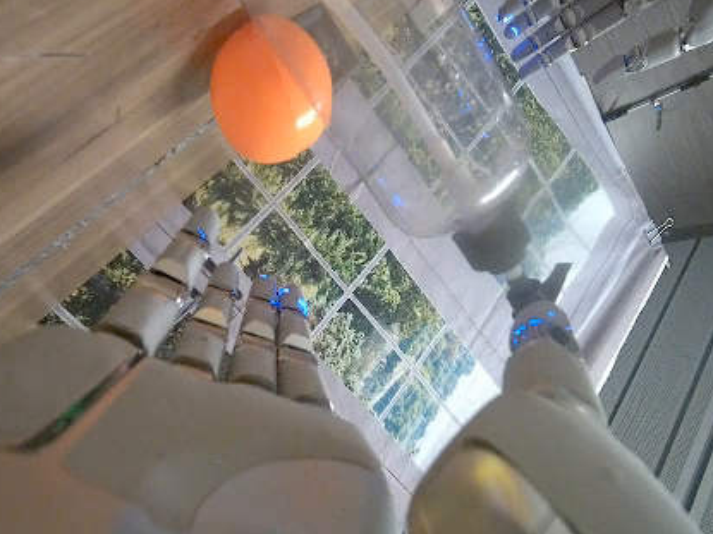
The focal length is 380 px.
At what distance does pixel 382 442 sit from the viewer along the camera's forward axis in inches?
27.57

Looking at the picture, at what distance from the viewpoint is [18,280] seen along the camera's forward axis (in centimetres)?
26.9

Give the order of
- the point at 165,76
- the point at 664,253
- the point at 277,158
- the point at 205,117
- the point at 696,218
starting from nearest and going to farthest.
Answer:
the point at 165,76
the point at 277,158
the point at 205,117
the point at 664,253
the point at 696,218

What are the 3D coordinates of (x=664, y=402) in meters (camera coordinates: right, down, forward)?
(1.122, 0.472, 1.546)

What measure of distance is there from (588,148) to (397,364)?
679mm

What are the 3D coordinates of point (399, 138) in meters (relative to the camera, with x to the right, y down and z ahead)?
(0.016, -0.047, 0.159)

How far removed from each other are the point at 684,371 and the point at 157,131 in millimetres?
1953

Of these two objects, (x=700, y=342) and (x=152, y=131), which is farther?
(x=700, y=342)

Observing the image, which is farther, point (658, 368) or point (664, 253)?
point (658, 368)

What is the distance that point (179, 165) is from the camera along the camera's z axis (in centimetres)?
37.3

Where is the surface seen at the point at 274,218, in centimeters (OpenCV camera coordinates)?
(-14.1, -7.3, 63.6)

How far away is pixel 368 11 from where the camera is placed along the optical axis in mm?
141

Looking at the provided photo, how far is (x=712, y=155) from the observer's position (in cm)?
186.9

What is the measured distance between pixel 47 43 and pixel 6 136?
4.3cm

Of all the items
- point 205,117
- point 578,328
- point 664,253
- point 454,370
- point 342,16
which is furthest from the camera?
point 664,253

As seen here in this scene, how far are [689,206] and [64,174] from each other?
2526mm

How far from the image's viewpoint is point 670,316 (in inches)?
70.47

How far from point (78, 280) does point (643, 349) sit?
6.704ft

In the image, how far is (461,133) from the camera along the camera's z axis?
0.158 metres

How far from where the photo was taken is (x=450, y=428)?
30.48 inches

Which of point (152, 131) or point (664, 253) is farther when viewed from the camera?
point (664, 253)

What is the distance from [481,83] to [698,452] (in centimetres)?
172.1

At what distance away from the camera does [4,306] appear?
0.960ft
